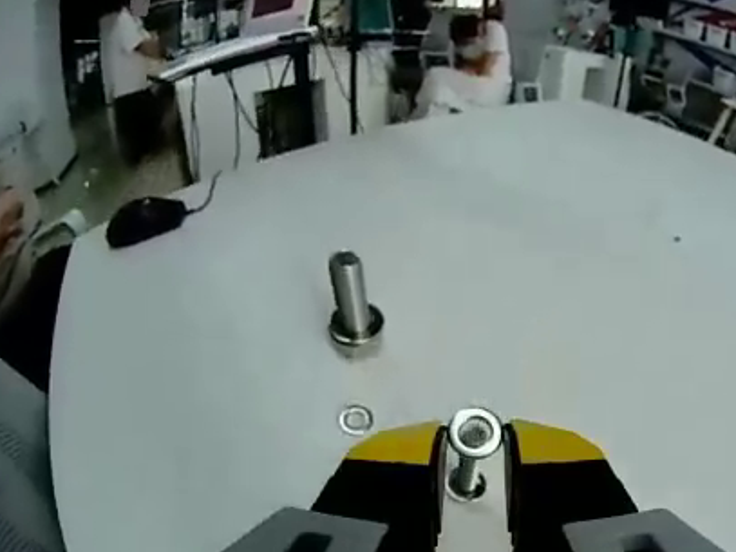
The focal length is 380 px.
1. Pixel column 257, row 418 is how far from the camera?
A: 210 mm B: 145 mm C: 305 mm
A: 210 mm
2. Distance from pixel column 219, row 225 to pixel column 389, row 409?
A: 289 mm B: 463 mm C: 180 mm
A: 289 mm
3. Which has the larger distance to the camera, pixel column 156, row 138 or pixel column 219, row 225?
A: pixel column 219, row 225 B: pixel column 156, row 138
B: pixel column 156, row 138
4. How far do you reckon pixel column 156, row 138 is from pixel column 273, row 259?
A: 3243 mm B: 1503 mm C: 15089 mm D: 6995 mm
A: 3243 mm
